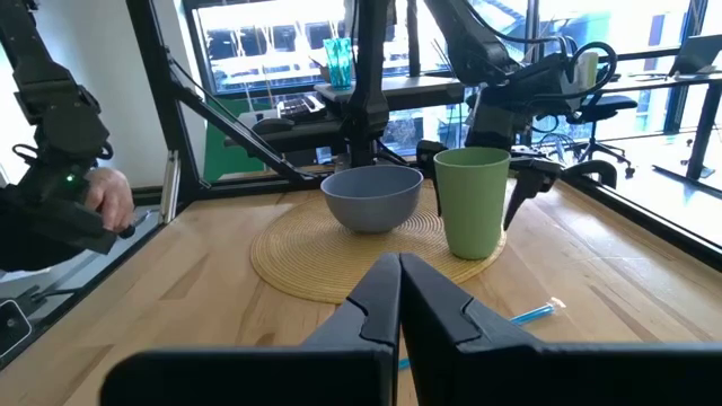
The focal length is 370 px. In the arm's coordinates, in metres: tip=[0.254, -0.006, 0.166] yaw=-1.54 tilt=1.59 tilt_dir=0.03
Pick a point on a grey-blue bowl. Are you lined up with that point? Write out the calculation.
Grey-blue bowl: at (375, 214)
Going straight down, the gripper lands: below the picture
Gap right in the picture ≈ -0.014 m
Gap up in the picture ≈ 0.345 m
Picture right, in the arm's axes = (cos(yaw), sin(yaw)) = (cos(-1.54), sin(-1.54)) = (0.031, -1.000)
Picture up, in the arm's axes = (-sin(yaw), cos(yaw)) = (1.000, 0.031)
Move = gap right × picture right + gap up × picture up = -0.014 × (0.031, -1.000) + 0.345 × (1.000, 0.031) = (0.345, 0.025) m
Goal = tip + move = (0.254, -0.006) + (0.345, 0.025) = (0.599, 0.019) m
Distance to move = √(0.345² + 0.025²) = 0.346 m
Lined up (within 0.02 m)? 0.346 ≥ 0.02, so no
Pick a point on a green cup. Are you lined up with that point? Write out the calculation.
Green cup: at (472, 168)
Going straight down, the gripper lands: below the picture
Gap right in the picture ≈ 0.093 m
Gap up in the picture ≈ 0.275 m
Picture right, in the arm's axes = (cos(yaw), sin(yaw)) = (cos(-1.54), sin(-1.54)) = (0.031, -1.000)
Picture up, in the arm's axes = (-sin(yaw), cos(yaw)) = (1.000, 0.031)
Move = gap right × picture right + gap up × picture up = 0.093 × (0.031, -1.000) + 0.275 × (1.000, 0.031) = (0.278, -0.084) m
Goal = tip + move = (0.254, -0.006) + (0.278, -0.084) = (0.532, -0.090) m
Distance to move = √(0.278² + (-0.084)²) = 0.290 m
Lined up (within 0.02 m)? 0.290 ≥ 0.02, so no
